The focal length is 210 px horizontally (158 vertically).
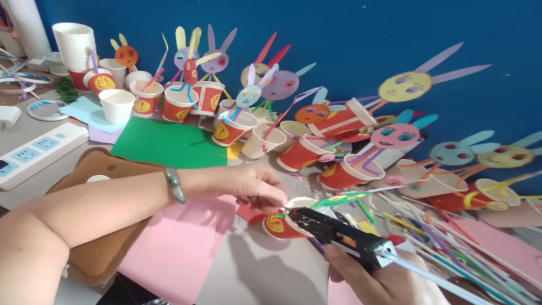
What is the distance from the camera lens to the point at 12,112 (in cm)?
25.8

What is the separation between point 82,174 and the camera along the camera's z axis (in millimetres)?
220

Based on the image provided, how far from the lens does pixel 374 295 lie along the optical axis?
22.7cm

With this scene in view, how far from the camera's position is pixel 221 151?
46.7cm

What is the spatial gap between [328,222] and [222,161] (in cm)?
25.8

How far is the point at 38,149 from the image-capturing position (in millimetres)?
227

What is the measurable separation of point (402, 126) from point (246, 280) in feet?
1.387

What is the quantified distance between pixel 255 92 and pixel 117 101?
0.269m

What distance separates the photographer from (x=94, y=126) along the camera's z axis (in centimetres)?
35.1

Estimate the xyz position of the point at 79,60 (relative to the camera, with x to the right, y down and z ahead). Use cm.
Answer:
(-37.4, -26.6, 34.9)

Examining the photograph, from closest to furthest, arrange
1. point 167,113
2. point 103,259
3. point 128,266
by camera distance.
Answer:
point 103,259 < point 128,266 < point 167,113

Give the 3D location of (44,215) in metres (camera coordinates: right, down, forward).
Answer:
(-0.225, 0.087, 0.142)

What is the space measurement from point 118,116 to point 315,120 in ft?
1.295

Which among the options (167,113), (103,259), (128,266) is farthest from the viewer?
(167,113)

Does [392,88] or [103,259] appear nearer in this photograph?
[103,259]

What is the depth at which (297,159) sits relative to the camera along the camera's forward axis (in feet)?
1.613

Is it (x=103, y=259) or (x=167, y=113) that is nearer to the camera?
(x=103, y=259)

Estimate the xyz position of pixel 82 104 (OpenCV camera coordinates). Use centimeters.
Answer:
(-40.7, -16.0, 37.7)

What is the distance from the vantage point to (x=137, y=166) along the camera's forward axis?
0.268 meters

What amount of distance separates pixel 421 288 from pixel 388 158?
38.1cm

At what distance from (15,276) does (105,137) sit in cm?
33.4

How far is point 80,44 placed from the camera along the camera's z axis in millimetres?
332
